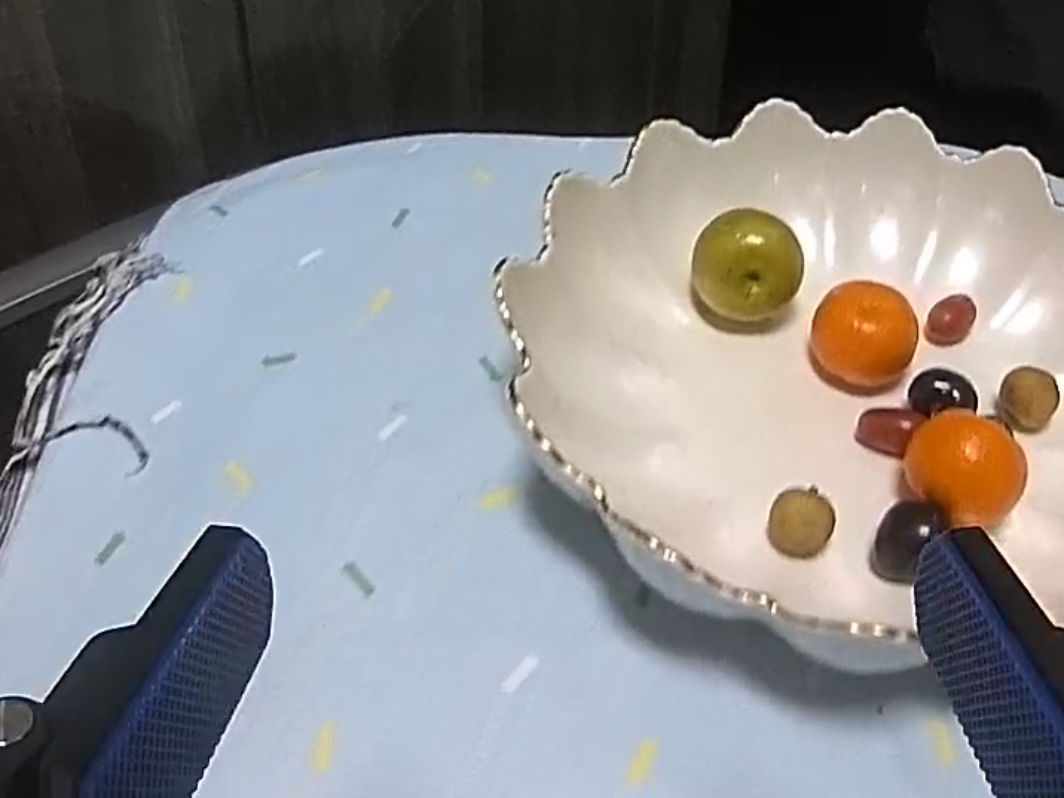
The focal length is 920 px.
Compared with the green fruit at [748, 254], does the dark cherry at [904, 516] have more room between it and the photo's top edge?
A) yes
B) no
A

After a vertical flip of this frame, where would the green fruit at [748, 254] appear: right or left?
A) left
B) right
B

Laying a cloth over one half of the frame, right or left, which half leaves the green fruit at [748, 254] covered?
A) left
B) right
B

